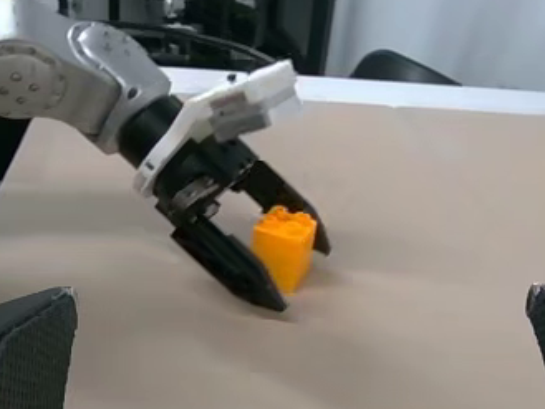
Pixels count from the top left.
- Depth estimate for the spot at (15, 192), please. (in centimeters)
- Around 45.6 cm.
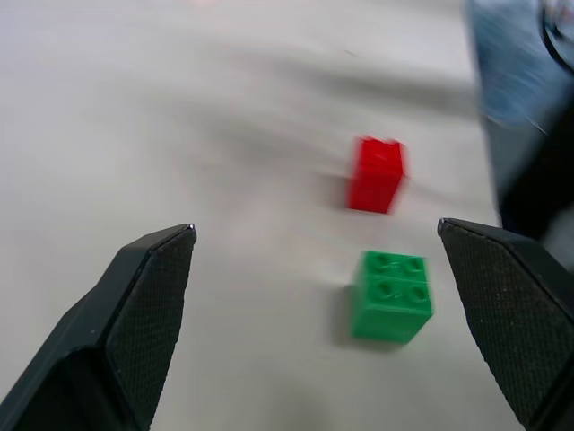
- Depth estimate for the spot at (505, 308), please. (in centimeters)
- Around 7.3 cm.
